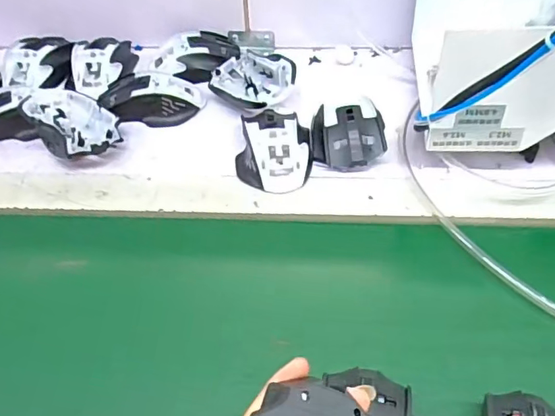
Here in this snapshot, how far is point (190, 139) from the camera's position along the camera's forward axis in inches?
21.55

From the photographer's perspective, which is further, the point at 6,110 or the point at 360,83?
the point at 360,83

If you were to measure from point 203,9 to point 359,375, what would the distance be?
1.983 ft

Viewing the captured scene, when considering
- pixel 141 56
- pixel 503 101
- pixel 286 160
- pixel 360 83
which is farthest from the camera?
pixel 141 56

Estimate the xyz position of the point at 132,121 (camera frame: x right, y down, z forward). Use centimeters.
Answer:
(-16.0, -9.6, 56.8)

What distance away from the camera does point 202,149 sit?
1.747 feet

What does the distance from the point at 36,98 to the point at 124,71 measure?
0.386 feet

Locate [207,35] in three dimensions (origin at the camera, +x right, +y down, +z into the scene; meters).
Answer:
(-0.087, -0.215, 0.639)

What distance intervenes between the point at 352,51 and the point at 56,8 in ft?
1.331

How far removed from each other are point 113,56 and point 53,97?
3.88 inches

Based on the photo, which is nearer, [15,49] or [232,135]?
[232,135]

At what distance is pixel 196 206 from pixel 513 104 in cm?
29.3

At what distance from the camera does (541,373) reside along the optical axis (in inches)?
14.47

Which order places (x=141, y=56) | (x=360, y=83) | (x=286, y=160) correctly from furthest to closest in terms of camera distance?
(x=141, y=56), (x=360, y=83), (x=286, y=160)

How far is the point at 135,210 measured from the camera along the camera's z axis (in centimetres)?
48.1

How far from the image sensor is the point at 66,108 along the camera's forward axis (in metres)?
0.561

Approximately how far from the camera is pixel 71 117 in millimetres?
561

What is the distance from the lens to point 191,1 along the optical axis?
756mm

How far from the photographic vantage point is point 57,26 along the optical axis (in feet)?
2.338

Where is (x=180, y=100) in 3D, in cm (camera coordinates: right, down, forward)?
(-10.6, -11.9, 56.6)

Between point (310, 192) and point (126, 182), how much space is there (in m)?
0.179

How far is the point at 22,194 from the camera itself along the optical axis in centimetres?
49.4

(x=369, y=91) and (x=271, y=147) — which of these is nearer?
(x=271, y=147)
